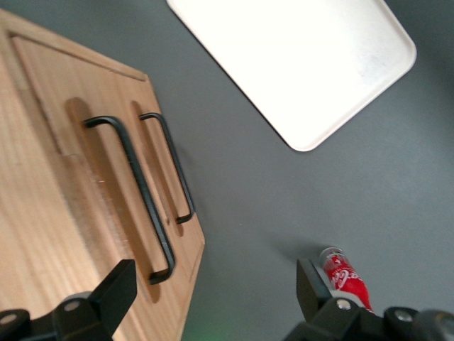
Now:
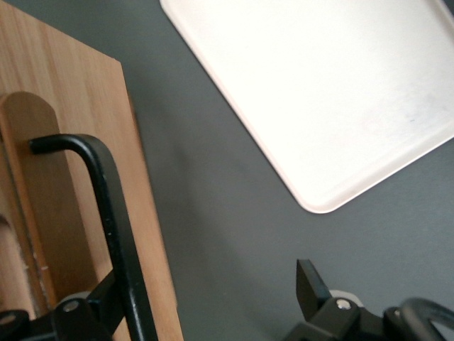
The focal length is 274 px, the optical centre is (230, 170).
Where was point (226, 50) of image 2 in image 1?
[223, 34]
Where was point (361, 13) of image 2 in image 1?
out of view
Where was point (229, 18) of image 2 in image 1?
[223, 10]
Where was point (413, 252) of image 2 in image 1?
[372, 171]
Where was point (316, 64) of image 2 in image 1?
[291, 40]
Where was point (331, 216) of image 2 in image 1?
[313, 152]
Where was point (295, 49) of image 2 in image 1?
[275, 30]
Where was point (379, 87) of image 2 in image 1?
[337, 53]
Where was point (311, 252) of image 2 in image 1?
[301, 182]
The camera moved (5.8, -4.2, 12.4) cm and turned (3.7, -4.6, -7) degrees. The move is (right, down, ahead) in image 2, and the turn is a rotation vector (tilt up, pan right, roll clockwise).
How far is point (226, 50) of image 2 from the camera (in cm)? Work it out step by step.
Same point in image 1: (223, 34)
Lens distortion: small
Without the rotation = (223, 34) rotated by (-3.7, 4.6, 7) degrees = (260, 56)
Shift in x = 260 - 226 = 34 px
Pixels from centre = 260 - 230 = 30 px
Depth = (focal length * move right - pixels from centre * move ahead) / shift = (274 * 5.8 - 30 * 12.4) / 34 = (1589.2 - 372) / 34 = 1217.2 / 34 = 35.8 cm
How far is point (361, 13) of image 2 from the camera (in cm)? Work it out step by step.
Same point in image 1: out of view, so can't triangulate
Estimated depth: about 33.5 cm
